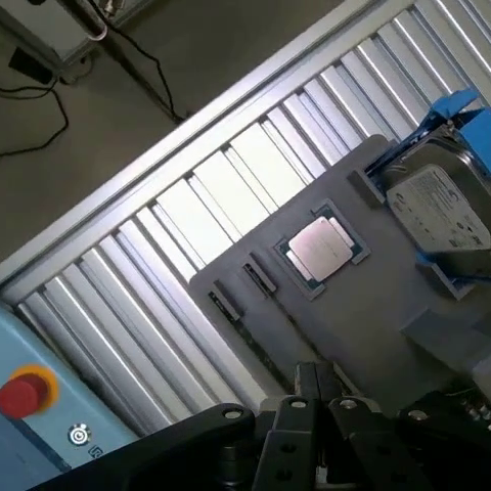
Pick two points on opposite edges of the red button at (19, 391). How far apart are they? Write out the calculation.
Physical size: about 2.8 cm
Edge pixels: (14, 379), (31, 414)
Size in the image = sqrt((31 - 14)^2 + (414 - 379)^2) = 39 px
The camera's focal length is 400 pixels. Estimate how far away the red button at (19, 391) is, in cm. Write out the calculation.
Depth = focal length * physical size / size in the image = 400 * 2.8 / 39 = 28.7 cm
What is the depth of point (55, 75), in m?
1.132
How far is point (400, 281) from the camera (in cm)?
33.8
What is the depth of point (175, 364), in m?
0.345
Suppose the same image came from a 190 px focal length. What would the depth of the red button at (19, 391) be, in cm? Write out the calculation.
Depth = focal length * physical size / size in the image = 190 * 2.8 / 39 = 13.6 cm
